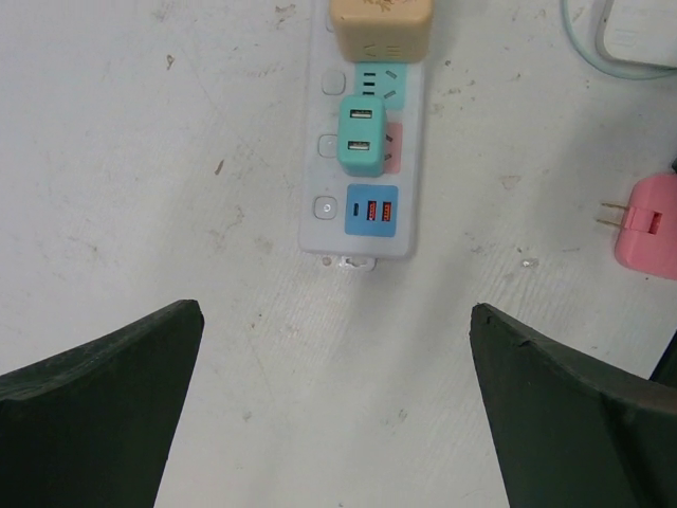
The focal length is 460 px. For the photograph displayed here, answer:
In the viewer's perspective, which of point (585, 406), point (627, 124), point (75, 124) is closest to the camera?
point (585, 406)

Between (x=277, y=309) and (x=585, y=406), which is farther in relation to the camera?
(x=277, y=309)

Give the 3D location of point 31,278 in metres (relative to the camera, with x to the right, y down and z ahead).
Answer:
(-0.256, 0.021, 0.384)

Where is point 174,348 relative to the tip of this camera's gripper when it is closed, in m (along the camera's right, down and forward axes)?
(-0.045, 0.008, -0.020)

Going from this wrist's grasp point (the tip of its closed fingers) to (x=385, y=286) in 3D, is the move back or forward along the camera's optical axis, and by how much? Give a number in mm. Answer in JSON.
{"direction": "forward", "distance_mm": 187}

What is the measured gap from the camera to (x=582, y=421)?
0.246ft

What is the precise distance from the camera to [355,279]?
1.114 ft

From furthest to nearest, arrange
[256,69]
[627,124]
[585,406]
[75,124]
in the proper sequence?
[75,124] > [256,69] > [627,124] > [585,406]

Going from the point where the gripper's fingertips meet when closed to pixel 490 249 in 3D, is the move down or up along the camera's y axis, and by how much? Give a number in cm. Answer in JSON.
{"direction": "up", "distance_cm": 2.2}

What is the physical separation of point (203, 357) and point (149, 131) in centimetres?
18.2

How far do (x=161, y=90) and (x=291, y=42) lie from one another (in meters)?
0.11

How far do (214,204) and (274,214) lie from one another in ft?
0.16

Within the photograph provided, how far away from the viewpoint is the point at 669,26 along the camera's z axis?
27.9 cm

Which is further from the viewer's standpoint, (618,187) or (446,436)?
(446,436)

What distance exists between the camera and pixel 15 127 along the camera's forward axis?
0.38 meters

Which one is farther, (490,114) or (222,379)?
(222,379)

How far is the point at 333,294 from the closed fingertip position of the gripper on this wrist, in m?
0.19

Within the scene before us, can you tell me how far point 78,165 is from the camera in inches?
14.74

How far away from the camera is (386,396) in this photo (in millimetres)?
338

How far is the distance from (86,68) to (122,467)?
1.209 ft

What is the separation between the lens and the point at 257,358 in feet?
1.16

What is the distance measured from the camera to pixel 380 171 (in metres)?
0.29

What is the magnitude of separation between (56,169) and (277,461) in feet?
0.97

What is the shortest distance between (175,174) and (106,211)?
0.217 ft

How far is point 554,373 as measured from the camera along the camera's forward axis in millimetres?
87

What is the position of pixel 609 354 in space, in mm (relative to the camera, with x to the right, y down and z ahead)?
(189, 70, 311)

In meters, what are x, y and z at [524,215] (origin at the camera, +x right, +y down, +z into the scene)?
(0.131, -0.027, 0.319)
